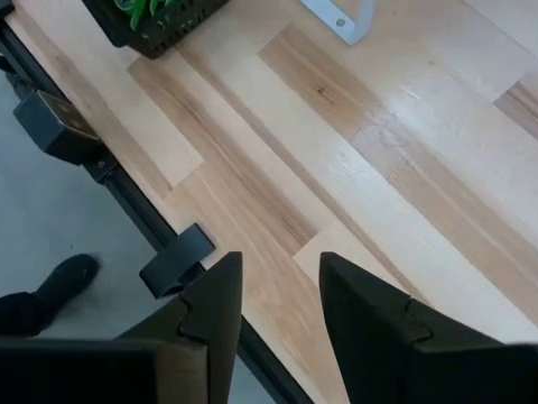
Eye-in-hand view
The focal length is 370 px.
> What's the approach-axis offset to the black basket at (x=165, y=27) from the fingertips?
About 208 millimeters along the axis.
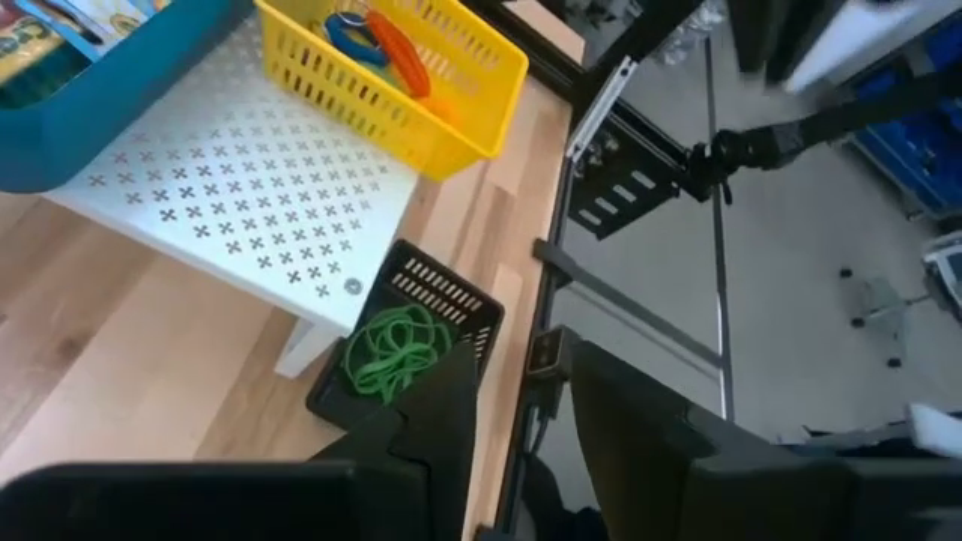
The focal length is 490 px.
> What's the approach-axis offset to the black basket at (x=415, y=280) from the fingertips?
About 305 millimeters along the axis.
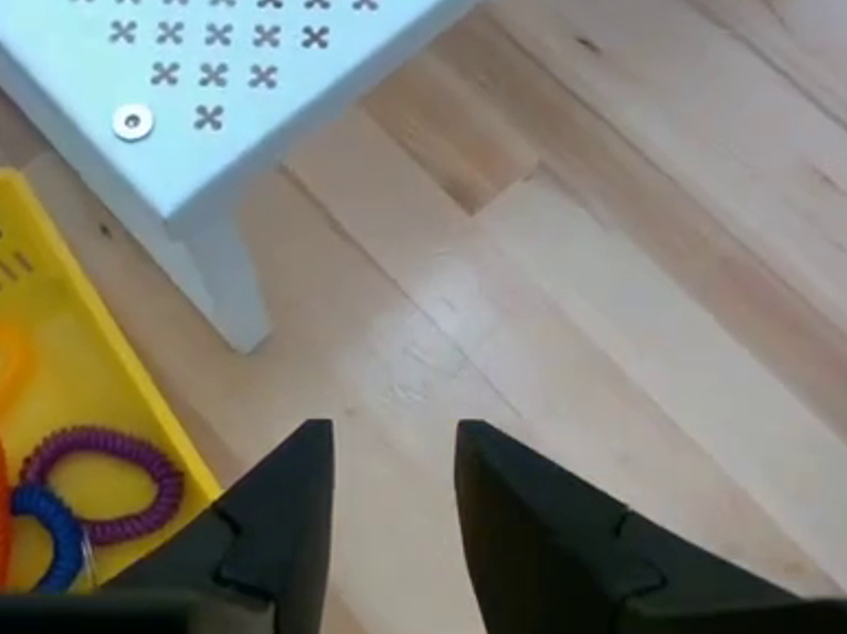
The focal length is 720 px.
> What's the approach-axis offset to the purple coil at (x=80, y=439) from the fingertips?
About 140 millimeters along the axis.
